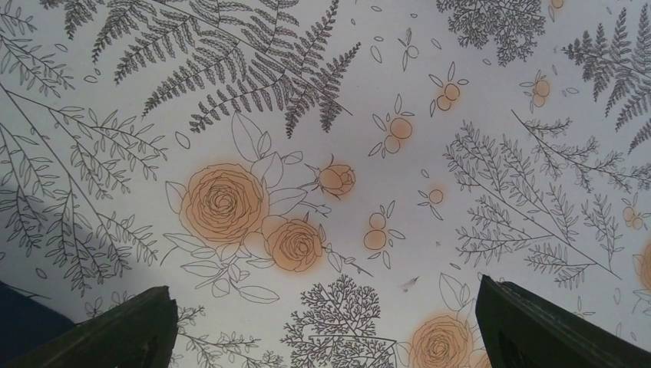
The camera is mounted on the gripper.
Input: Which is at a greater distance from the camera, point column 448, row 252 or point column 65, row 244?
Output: point column 448, row 252
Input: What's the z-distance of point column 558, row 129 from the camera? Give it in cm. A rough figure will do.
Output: approx. 20 centimeters
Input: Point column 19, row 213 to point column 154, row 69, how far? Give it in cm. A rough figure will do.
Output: approx. 9 centimeters
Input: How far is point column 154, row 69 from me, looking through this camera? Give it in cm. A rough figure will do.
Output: approx. 15 centimeters
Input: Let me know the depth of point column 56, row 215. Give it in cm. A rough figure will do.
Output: approx. 14 centimeters
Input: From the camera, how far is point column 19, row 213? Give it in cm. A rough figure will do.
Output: approx. 14 centimeters
